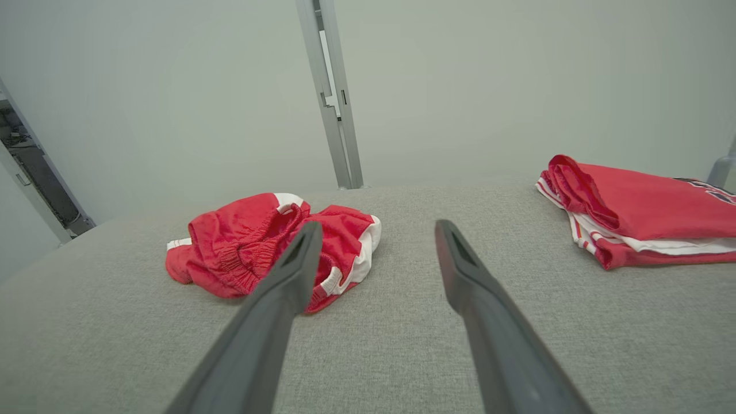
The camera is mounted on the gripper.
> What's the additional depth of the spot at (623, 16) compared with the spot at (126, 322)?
10.8 inches
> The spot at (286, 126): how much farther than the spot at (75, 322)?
18.8 inches
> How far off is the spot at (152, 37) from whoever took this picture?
27.8 inches
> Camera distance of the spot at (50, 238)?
31.1 inches
